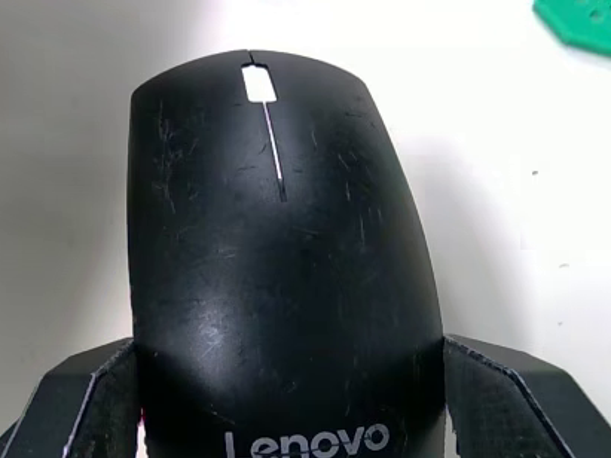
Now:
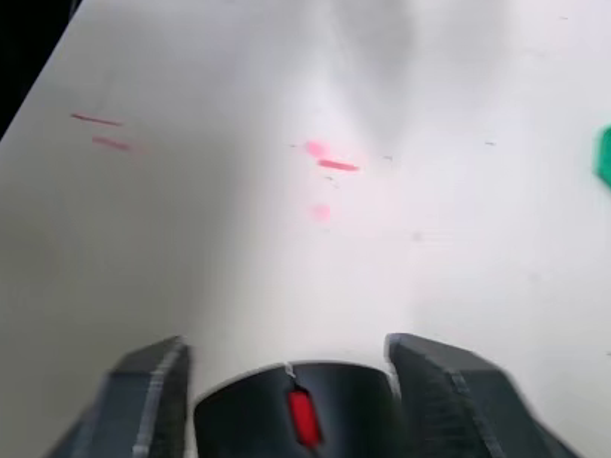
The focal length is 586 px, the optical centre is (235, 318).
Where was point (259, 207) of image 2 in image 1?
[201, 26]
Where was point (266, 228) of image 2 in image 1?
[207, 45]
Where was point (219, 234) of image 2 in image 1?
[158, 49]
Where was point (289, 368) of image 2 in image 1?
moved
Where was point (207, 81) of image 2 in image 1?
out of view
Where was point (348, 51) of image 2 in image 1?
out of view
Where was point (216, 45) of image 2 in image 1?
out of view
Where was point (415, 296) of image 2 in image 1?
hidden
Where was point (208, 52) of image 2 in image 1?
out of view
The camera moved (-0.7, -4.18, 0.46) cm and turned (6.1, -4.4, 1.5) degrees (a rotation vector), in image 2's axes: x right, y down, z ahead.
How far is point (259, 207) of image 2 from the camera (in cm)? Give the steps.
Same point in image 1: (201, 26)
Lens distortion: small
With the camera's turn undone = (201, 26) rotated by (-6.1, 4.4, -1.5) degrees = (240, 101)
Shift in y = 101 - 207 = -106 px
Pixels from centre = 101 - 318 = -217 px
Depth = (focal length × move down - pixels from centre × move ahead) / shift = (586 × (-4.18) - (-217) × 0.46) / (-106) = (-2449.48 - (-99.82)) / (-106) = -2349.66 / (-106) = 22.2 cm
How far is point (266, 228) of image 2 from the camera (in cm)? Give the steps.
Same point in image 1: (207, 45)
Lens distortion: small
With the camera's turn undone = (207, 45) rotated by (-6.1, 4.4, -1.5) degrees = (246, 118)
Shift in y = 118 - 228 = -110 px
Pixels from centre = 118 - 318 = -200 px
Depth = (focal length × move down - pixels from centre × move ahead) / shift = (586 × (-4.18) - (-200) × 0.46) / (-110) = (-2449.48 - (-92)) / (-110) = -2357.48 / (-110) = 21.4 cm
